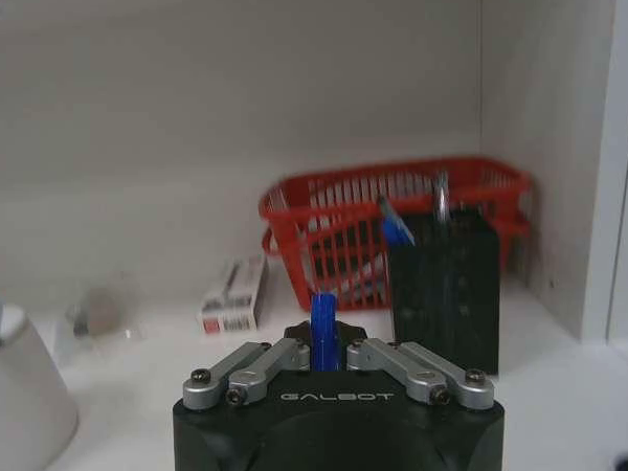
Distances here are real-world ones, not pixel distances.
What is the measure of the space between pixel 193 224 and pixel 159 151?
106 millimetres

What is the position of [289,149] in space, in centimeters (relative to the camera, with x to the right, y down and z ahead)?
(-3.1, -10.9, 52.1)

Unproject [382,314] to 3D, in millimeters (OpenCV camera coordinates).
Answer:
(66, 77, 399)

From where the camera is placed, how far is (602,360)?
0.300 m

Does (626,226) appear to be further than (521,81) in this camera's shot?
No

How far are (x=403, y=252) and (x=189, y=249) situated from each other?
1.259 ft

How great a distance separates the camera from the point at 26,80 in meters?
0.508

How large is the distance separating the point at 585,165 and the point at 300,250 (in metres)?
0.230

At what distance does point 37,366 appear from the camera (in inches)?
10.46

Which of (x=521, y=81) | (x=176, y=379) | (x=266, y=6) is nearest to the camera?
(x=176, y=379)

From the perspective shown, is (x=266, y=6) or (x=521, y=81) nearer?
(x=521, y=81)

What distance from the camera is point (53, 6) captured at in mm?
403

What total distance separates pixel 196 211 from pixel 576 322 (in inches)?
17.50

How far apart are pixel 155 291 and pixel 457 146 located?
1.391 feet

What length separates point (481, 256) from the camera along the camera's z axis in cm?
26.5

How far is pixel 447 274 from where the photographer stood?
0.272m

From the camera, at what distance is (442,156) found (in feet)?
1.681

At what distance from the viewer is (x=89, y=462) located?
26.7cm

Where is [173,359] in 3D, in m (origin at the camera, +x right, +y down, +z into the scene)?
(-0.129, 0.114, 0.371)

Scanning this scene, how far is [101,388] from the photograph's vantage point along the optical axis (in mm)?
341

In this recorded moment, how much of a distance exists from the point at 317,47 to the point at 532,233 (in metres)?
0.311

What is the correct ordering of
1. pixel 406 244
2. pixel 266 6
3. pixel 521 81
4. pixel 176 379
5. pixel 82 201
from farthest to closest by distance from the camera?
pixel 82 201
pixel 266 6
pixel 521 81
pixel 176 379
pixel 406 244

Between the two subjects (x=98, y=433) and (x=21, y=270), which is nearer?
(x=98, y=433)
